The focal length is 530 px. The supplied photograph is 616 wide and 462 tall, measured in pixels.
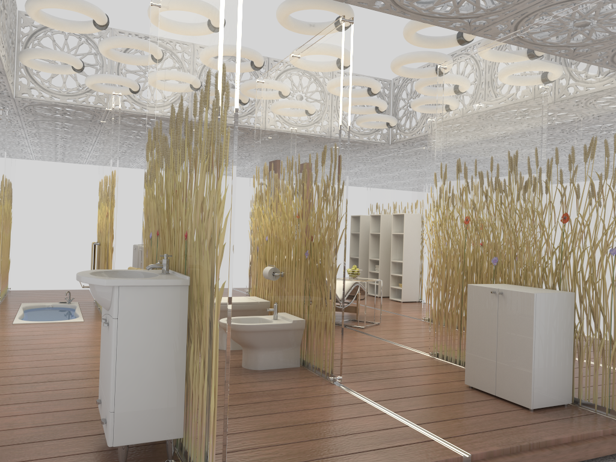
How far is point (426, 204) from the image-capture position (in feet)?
22.5

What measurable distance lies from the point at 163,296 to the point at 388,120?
23.6ft

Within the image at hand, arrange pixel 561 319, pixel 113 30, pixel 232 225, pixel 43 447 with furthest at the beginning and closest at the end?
pixel 113 30
pixel 561 319
pixel 43 447
pixel 232 225

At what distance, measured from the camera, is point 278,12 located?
15.7 feet

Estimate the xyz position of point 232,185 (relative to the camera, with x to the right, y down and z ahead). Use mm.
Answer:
(-291, -175, 2058)

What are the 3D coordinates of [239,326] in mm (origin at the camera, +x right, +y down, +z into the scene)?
(-507, 712, 3960)

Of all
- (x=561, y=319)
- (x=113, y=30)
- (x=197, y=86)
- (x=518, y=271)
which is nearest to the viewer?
(x=197, y=86)

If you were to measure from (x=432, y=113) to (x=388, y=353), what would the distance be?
4.63 meters

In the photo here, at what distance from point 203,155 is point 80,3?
3.52 meters

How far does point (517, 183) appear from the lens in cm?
390

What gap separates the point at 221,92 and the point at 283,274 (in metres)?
2.61

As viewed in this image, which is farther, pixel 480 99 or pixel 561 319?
pixel 480 99

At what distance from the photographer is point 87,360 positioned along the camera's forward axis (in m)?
4.18

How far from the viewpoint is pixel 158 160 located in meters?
3.17

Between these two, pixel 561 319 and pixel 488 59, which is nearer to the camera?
pixel 561 319

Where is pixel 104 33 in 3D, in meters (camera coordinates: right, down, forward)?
(-2.98, -2.90, 7.84)

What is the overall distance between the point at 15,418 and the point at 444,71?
161 inches

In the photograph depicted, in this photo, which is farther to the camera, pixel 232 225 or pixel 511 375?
pixel 511 375

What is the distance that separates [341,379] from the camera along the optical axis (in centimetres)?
387

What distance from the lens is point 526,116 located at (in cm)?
384

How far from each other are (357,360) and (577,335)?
1.76 meters

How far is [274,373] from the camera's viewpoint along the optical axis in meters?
3.97

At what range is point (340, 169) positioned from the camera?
3818 millimetres
